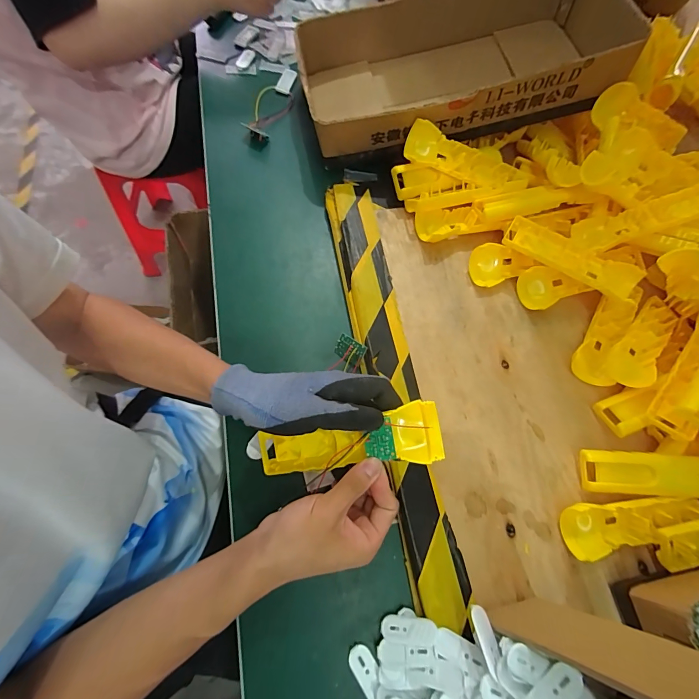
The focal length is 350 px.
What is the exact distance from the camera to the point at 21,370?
8.74 inches

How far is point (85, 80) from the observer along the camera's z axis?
24.38 inches

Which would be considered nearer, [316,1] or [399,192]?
[399,192]

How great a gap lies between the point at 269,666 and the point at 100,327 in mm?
347

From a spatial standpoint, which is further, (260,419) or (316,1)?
(316,1)

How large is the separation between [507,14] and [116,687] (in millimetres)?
924

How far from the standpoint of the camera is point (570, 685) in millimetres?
241

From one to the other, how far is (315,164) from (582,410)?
473 millimetres

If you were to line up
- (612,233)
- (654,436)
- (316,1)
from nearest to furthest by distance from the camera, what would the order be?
1. (654,436)
2. (612,233)
3. (316,1)

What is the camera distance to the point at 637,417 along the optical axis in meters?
0.37

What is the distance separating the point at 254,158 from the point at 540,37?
488mm

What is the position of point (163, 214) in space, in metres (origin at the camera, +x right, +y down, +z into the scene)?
(-0.707, -0.511, 1.335)

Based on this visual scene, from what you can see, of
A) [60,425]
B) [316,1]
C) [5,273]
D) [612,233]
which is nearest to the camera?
[60,425]

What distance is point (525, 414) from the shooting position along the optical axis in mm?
396

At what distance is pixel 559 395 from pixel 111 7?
2.570 ft

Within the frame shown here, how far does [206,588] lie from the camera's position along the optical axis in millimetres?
286

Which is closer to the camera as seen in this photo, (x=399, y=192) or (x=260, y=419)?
(x=260, y=419)

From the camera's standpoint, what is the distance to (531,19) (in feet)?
1.81

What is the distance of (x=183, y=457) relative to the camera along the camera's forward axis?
43.2 cm

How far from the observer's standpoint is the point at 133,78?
26.62 inches

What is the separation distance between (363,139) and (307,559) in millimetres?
477

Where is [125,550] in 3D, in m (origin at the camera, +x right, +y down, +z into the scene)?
(-0.229, 0.206, 0.360)

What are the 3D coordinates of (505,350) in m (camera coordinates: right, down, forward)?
(0.188, 0.001, 0.423)
